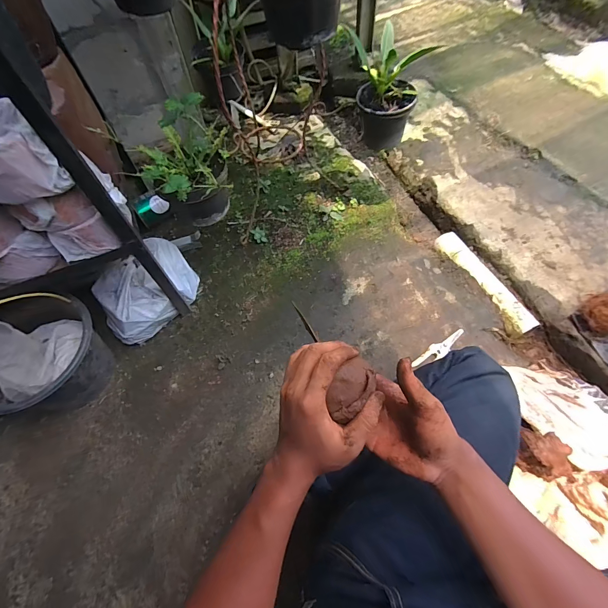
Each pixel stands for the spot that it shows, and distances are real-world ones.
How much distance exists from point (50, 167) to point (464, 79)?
1708 millimetres

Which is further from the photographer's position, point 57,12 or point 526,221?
point 526,221

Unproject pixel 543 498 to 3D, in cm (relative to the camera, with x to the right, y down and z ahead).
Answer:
(44.0, 35.8, 59.7)

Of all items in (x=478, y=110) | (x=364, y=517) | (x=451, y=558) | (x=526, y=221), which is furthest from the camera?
(x=478, y=110)

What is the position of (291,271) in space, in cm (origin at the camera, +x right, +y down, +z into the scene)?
(-3.8, -10.2, 101.8)

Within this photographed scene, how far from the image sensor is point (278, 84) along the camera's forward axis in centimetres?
139.4

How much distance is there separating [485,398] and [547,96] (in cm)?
164.6

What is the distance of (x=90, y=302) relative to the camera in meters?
0.889

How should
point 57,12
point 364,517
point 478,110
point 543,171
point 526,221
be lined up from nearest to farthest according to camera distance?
point 364,517
point 57,12
point 526,221
point 543,171
point 478,110

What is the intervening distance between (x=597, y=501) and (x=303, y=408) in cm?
64.9

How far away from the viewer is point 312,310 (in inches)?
37.44

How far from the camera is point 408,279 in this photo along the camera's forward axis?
38.73 inches

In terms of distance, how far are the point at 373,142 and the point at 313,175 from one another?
0.285 meters

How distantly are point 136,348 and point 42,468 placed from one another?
0.342 m

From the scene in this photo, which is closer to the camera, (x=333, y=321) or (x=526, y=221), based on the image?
(x=333, y=321)

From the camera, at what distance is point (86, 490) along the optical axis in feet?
2.445

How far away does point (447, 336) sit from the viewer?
888 millimetres

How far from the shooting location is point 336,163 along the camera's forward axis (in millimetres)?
1273

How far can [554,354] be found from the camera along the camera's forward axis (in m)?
0.907

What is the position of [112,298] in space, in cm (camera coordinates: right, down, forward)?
(-51.2, -1.4, 86.7)

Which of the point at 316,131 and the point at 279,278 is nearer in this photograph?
the point at 279,278

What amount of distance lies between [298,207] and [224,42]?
1.826 feet

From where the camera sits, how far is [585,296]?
0.900m
